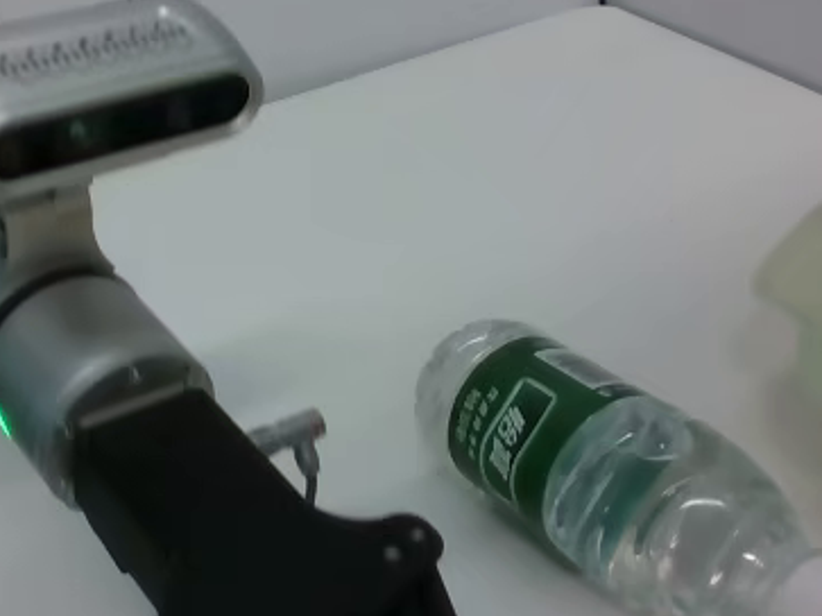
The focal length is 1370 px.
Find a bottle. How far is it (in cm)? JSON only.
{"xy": [632, 490], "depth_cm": 41.8}
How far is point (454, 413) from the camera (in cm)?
48.2
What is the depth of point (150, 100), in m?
0.365
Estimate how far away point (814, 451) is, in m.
0.491
